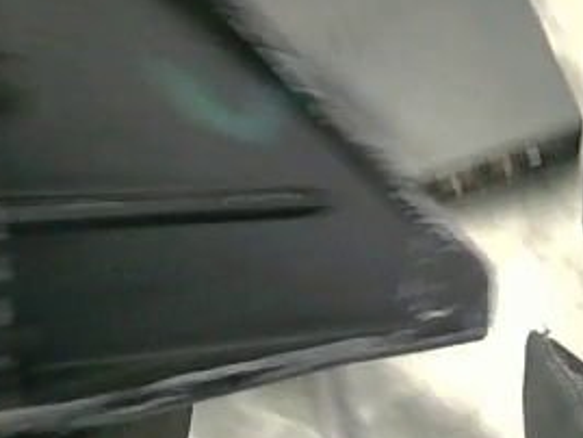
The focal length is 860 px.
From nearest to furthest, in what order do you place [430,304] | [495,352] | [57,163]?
1. [57,163]
2. [430,304]
3. [495,352]

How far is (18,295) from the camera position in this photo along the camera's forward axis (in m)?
0.101

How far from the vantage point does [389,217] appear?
125mm

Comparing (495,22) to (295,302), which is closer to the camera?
(295,302)

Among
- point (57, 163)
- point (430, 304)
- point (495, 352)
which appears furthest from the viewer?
point (495, 352)

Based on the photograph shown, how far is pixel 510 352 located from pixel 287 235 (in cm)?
12.3

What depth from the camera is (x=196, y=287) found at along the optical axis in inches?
4.40

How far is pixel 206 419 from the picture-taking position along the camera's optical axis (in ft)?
0.777

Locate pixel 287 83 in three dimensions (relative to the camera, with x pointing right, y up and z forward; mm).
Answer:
(0, 18, 116)

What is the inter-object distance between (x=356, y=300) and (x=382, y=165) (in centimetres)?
2.0

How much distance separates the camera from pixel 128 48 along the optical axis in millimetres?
106

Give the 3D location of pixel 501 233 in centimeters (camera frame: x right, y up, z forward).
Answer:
(5.9, -0.4, 23.3)

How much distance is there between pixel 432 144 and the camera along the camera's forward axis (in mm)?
220

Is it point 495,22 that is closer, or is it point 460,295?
point 460,295

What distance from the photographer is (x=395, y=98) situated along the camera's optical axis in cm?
22.8

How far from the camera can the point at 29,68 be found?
0.101 meters

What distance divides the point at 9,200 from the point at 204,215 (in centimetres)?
2.4

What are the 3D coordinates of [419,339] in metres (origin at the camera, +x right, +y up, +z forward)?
(0.019, -0.018, 0.127)

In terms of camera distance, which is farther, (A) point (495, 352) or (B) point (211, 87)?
(A) point (495, 352)

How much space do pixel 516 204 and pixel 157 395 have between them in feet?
0.501

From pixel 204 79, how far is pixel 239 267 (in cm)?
2.5

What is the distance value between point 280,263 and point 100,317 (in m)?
0.025

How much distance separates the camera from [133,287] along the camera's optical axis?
0.353 ft
